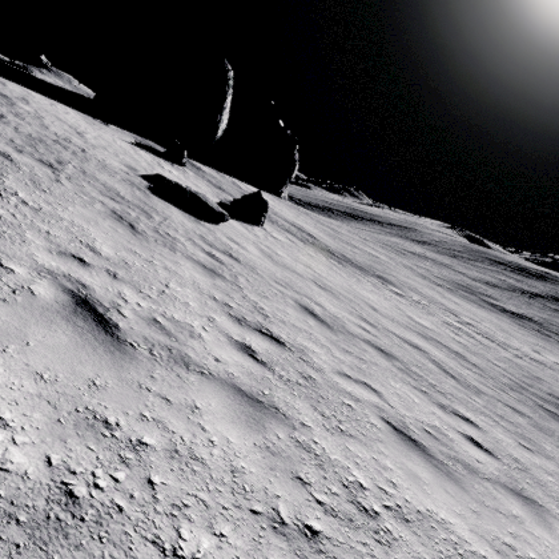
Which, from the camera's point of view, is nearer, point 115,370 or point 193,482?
point 193,482

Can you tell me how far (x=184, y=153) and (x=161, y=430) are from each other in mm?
21339

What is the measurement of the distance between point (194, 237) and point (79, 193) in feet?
8.82

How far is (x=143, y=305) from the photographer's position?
15.7ft

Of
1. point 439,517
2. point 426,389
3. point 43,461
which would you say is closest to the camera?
point 43,461

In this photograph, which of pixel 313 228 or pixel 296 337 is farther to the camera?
pixel 313 228

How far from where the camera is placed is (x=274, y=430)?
3814 mm

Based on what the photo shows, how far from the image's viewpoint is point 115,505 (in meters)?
2.14

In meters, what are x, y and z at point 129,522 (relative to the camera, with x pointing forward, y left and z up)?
(2.09, 0.81, -1.32)

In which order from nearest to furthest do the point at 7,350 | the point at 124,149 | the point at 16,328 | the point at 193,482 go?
the point at 193,482, the point at 7,350, the point at 16,328, the point at 124,149

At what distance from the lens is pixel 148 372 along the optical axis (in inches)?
140

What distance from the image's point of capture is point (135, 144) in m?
20.5

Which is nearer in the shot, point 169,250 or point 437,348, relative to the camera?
point 169,250

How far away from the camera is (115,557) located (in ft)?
6.12

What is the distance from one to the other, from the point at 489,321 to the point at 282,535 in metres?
28.2

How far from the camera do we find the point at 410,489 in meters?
4.22

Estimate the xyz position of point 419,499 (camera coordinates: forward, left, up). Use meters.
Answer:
(4.12, -1.39, -2.20)

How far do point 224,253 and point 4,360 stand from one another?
7.30m

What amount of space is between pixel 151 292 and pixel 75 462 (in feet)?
10.5

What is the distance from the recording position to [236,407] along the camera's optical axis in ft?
12.5

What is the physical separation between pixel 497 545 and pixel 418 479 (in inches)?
35.1

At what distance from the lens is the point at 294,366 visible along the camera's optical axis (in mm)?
5661

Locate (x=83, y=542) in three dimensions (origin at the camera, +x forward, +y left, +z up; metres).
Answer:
(1.84, 0.96, -1.28)
